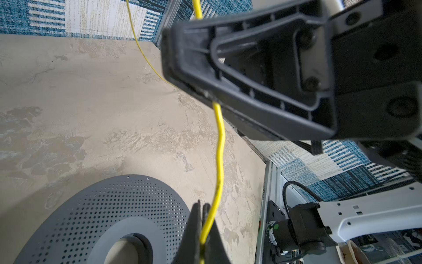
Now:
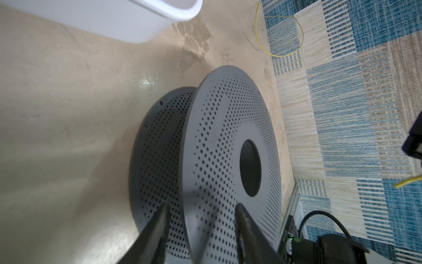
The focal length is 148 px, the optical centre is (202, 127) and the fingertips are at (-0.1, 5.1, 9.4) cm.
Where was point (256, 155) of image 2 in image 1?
[144, 243]
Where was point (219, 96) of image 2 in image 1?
[46, 249]
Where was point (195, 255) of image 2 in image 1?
out of view
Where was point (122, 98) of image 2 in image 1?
out of view
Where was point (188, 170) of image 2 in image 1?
out of view
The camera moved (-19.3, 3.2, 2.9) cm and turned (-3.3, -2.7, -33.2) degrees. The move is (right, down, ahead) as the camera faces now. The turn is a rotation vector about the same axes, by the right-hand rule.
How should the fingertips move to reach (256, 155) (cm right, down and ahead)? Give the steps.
Same point in image 1: (144, 243)
Lens distortion: small
Corrected for the turn = (144, 243) rotated by (3.3, 2.7, 33.2) degrees = (105, 183)
Parallax in x = 105 − 256 = -151 px
Pixels from centre = 105 − 202 = -97 px
Depth = (focal length × move right − pixels from centre × move ahead) / parallax = (148 × (-19.3) − (-97) × 2.9) / (-151) = (-2856.4 − (-281.3)) / (-151) = -2575.1 / (-151) = 17.1 cm
Right of the camera = (x − centre x) × depth / focal length = (256 − 202) × 17.1 / 148 = 6.2 cm
Down from the camera = (y − centre y) × depth / focal length = (155 − 127) × 17.1 / 148 = 3.2 cm
Offset = (right, down, depth) − fingertips = (6.2, 3.2, 17.1) − (-0.1, 5.1, 9.4) = (6.3, -1.9, 7.7) cm
Between the fingers? no
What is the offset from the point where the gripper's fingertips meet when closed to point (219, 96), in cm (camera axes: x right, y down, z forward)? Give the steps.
Same point in image 1: (46, 249)
Lens distortion: small
Corrected for the turn = (46, 249) rotated by (3.3, 2.7, 33.2) degrees = (28, 136)
Parallax in x = 28 − 219 = -191 px
Pixels from centre = 28 − 202 = -174 px
Depth = (focal length × move right − pixels from centre × move ahead) / parallax = (148 × (-19.3) − (-174) × 2.9) / (-191) = (-2856.4 − (-504.6)) / (-191) = -2351.8 / (-191) = 12.3 cm
Right of the camera ≈ 1.4 cm
Down from the camera ≈ -2.4 cm
Offset = (right, down, depth) − fingertips = (1.4, -2.4, 12.3) − (-0.1, 5.1, 9.4) = (1.5, -7.5, 2.9) cm
Between the fingers? no
